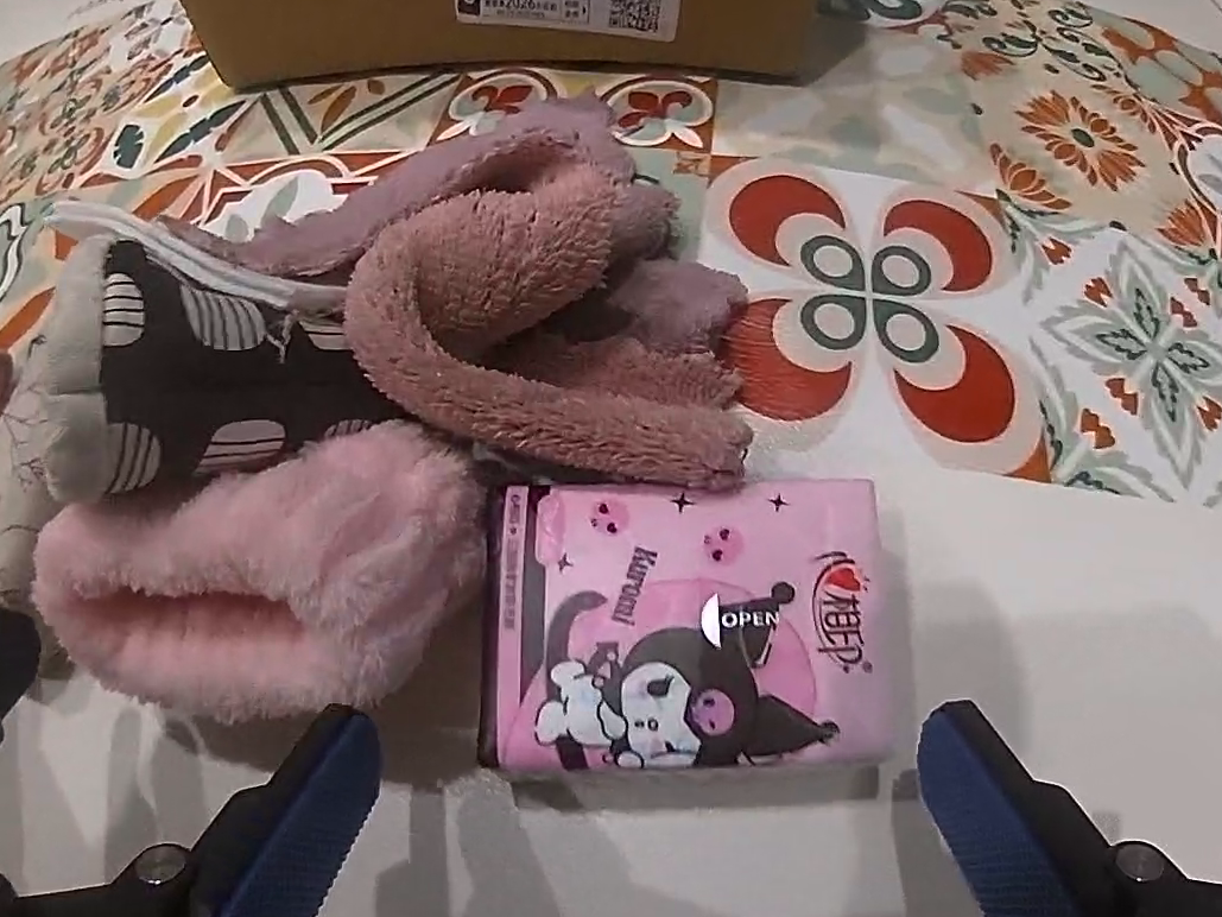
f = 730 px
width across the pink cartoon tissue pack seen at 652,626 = 5cm
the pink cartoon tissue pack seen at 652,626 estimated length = 7cm
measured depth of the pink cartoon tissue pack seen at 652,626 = 12cm
